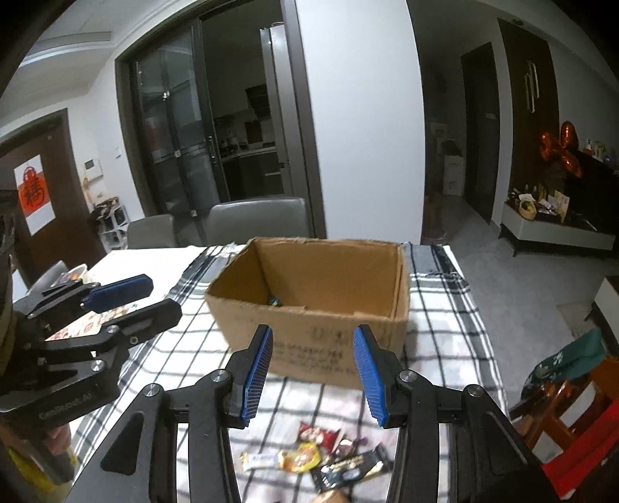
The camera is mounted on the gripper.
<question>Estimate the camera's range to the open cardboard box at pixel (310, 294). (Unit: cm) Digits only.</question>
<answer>40.9</answer>
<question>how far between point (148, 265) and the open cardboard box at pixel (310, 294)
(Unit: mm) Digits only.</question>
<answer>648</answer>
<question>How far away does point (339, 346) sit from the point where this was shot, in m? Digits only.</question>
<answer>0.240</answer>
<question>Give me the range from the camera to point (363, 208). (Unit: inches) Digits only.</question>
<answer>53.3</answer>
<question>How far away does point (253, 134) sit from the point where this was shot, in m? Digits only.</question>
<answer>3.305</answer>
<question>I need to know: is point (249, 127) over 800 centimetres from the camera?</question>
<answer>nope</answer>
